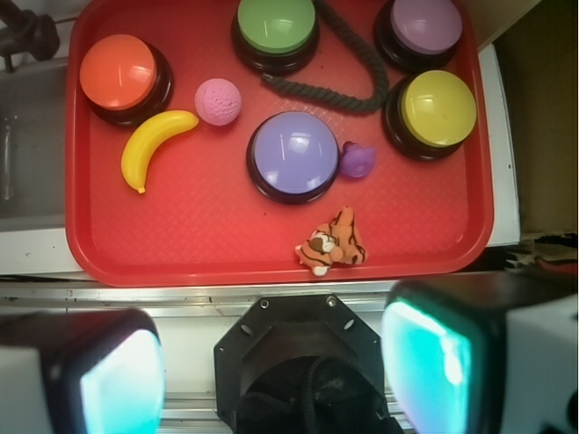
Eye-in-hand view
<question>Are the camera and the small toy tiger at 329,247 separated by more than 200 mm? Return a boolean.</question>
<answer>true</answer>
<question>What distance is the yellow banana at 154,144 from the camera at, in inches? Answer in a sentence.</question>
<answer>The camera is separated from the yellow banana at 154,144 by 10.7 in.</answer>
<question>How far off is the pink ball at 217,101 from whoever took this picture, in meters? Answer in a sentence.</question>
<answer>The z-distance from the camera to the pink ball at 217,101 is 0.262 m.</answer>
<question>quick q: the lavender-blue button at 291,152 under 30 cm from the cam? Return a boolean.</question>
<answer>true</answer>
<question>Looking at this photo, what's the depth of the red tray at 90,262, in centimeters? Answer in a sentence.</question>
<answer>From where the picture was taken, the red tray at 90,262 is about 27.2 cm away.</answer>
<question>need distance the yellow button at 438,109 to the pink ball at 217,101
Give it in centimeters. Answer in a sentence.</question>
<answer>The segment joining the yellow button at 438,109 and the pink ball at 217,101 has a length of 19.5 cm.</answer>
